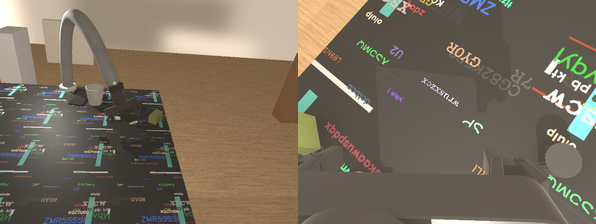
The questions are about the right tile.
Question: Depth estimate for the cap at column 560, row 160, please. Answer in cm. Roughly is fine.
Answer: 15 cm

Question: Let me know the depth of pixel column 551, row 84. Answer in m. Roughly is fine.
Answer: 0.19 m

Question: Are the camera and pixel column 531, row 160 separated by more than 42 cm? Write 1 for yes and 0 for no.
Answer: 0

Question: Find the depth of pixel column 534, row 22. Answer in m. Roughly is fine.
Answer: 0.21 m

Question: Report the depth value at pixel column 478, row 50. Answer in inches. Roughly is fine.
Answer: 8 in

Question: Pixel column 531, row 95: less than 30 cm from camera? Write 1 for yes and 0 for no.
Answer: 1

